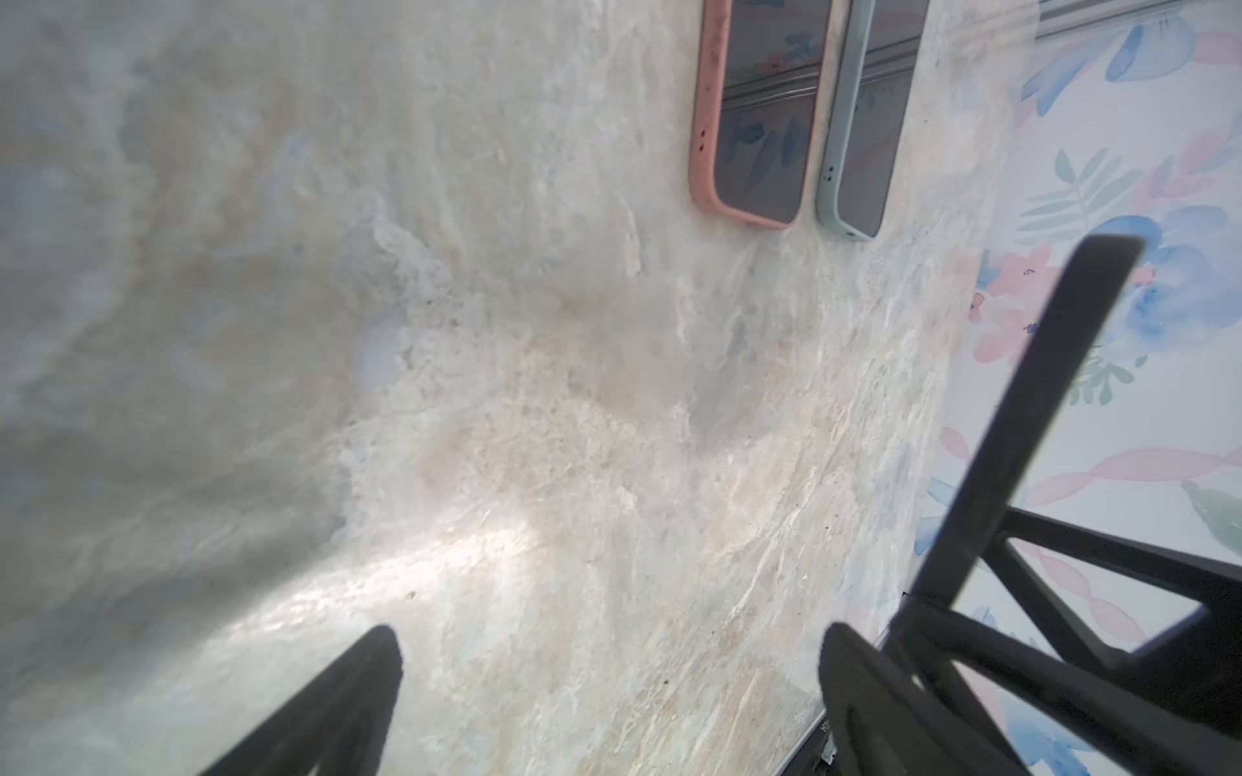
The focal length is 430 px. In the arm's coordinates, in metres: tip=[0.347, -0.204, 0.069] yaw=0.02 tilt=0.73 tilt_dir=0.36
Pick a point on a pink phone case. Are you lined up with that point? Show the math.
Pink phone case: at (709, 41)
Going straight down, the gripper lands at: (484, 534)
Error right in the image ~ 0.092 m
Error up in the image ~ 0.150 m
Image right, in the arm's axes = (cos(yaw), sin(yaw)) = (cos(0.02), sin(0.02)) = (1.000, 0.020)
Image up, in the arm's axes = (-sin(yaw), cos(yaw)) = (-0.020, 1.000)
Move = error right * image right + error up * image up = 0.092 * (1.000, 0.020) + 0.150 * (-0.020, 1.000) = (0.089, 0.152) m
New position = tip + move = (0.347, -0.204) + (0.089, 0.152) = (0.436, -0.052) m
Distance to move = sqrt(0.089**2 + 0.152**2) = 0.176 m
Lined up (within 0.02 m)? 0.176 >= 0.02, so no
